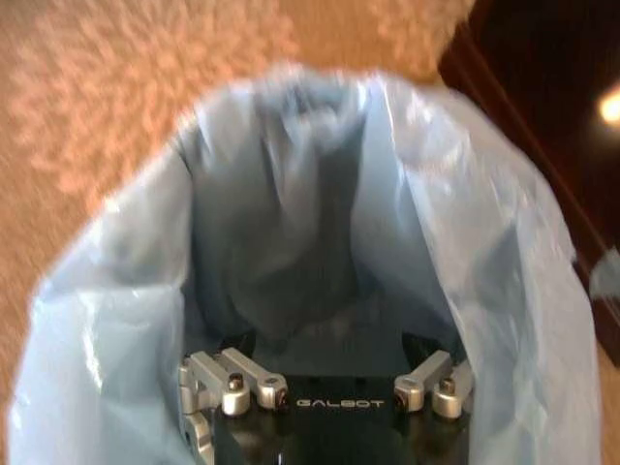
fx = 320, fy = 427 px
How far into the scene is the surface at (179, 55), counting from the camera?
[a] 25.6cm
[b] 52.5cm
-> [b] 52.5cm
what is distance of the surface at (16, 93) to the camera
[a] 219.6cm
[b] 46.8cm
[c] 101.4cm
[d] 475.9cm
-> [b] 46.8cm
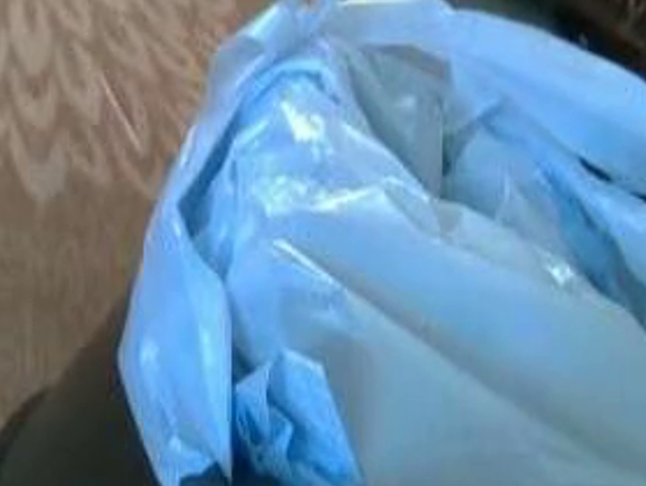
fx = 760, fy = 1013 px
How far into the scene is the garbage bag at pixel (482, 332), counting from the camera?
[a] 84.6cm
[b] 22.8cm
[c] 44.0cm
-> [b] 22.8cm
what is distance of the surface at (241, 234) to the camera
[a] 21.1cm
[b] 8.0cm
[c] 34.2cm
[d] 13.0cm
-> [a] 21.1cm
